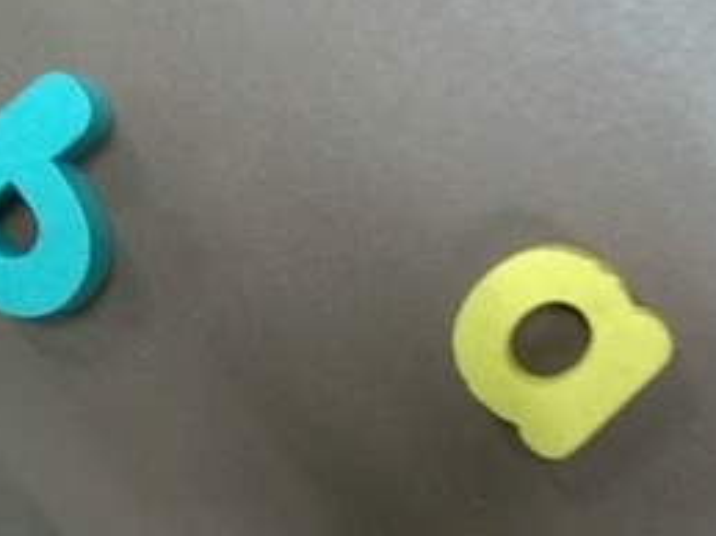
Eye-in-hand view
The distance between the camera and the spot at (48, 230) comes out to one hundred fifty-one millimetres.
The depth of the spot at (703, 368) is one hundred forty-three millimetres.
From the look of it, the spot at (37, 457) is one hundred sixty-two millimetres from the camera.
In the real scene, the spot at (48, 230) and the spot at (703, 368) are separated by ninety-two millimetres, point to point.
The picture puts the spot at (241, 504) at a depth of one hundred fifty-seven millimetres.
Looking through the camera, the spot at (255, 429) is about one hundred fifty-five millimetres away.
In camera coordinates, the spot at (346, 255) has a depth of one hundred fifty millimetres.
